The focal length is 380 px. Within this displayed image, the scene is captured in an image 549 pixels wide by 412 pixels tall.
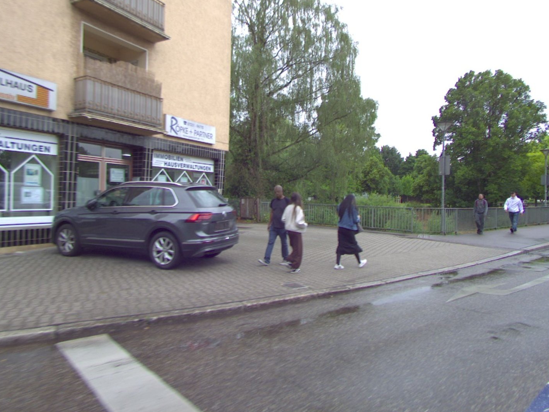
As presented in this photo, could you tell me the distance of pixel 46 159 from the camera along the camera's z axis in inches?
397

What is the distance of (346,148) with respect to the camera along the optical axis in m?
27.9

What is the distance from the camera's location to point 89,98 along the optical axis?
944 cm

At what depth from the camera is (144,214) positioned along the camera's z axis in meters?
7.36

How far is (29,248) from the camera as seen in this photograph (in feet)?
29.3

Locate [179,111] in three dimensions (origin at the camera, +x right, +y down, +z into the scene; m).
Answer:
(-3.29, -3.15, 12.97)

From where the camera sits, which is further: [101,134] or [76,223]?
[101,134]

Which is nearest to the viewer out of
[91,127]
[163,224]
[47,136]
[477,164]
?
[163,224]

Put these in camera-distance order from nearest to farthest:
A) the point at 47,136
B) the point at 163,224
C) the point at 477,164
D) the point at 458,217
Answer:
the point at 163,224
the point at 47,136
the point at 458,217
the point at 477,164

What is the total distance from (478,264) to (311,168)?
1874 centimetres

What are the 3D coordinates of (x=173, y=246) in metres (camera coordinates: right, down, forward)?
(-1.93, 0.74, 7.18)

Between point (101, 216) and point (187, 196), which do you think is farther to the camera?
point (101, 216)

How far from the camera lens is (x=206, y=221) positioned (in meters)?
7.18

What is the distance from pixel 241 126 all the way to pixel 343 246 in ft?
61.2

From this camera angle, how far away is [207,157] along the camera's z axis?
14619mm

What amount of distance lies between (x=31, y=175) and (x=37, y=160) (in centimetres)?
105

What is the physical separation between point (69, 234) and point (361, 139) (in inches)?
924

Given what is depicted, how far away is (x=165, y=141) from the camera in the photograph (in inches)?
492

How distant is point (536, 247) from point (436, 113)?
5522 cm

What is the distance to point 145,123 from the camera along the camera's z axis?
11.1m

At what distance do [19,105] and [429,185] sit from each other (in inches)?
2523

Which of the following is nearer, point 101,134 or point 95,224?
point 95,224

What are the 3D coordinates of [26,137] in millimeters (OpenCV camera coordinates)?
(-5998, -1592, 8890)
